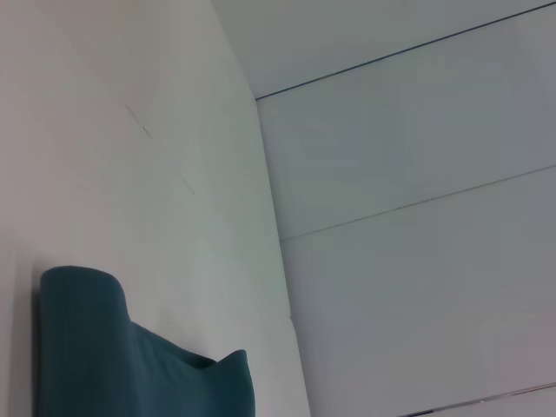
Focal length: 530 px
<question>Find the distance between point (x=423, y=162) and point (x=183, y=275). I need it in inches. Round it. Leave out the unit.</question>
<answer>29</answer>
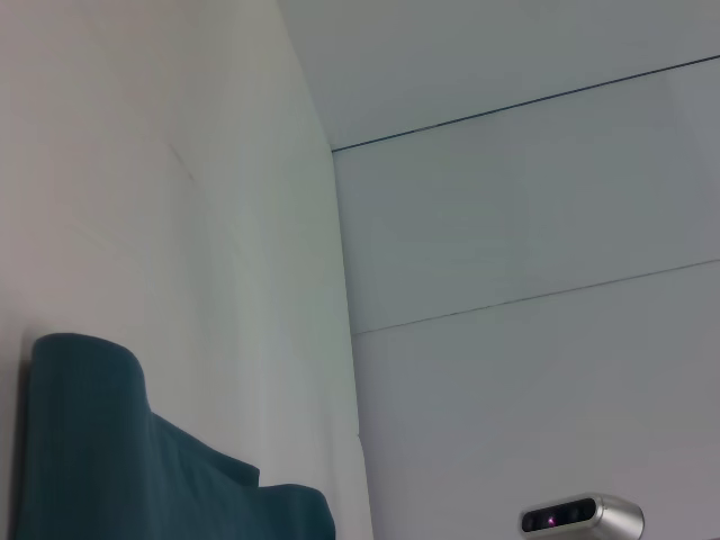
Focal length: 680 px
<question>Find the distance between point (x=495, y=165) and point (x=513, y=213). I need it in inches. Round it. Leave out the unit.</question>
<answer>4</answer>
